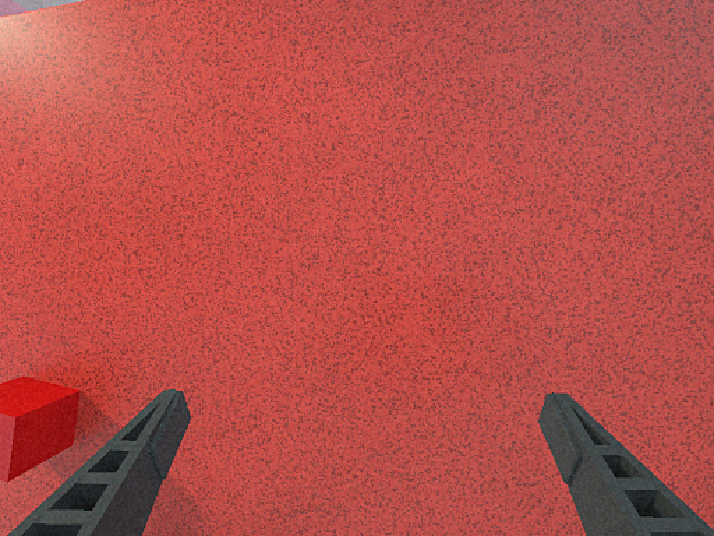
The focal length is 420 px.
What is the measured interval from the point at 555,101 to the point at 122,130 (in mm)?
238

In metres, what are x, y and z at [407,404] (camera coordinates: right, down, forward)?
(0.027, 0.073, 0.225)

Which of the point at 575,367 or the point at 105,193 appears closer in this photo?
the point at 575,367

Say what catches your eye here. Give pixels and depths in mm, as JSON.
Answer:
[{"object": "block", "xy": [34, 423], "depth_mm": 225}]

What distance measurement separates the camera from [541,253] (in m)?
0.21

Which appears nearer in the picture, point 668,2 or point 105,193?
point 668,2

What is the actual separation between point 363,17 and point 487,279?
152 mm

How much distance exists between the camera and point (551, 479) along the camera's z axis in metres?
0.22

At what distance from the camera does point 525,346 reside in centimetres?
21.5

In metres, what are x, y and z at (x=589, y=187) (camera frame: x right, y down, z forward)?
(0.115, -0.040, 0.207)

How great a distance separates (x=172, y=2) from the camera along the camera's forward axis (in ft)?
0.77

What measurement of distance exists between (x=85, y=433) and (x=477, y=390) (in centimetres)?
23.4

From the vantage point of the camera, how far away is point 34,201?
253 mm

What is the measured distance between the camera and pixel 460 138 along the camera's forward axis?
0.21 m

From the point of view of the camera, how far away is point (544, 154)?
210 mm

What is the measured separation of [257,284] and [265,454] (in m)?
0.10

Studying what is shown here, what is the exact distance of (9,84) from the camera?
0.826 feet
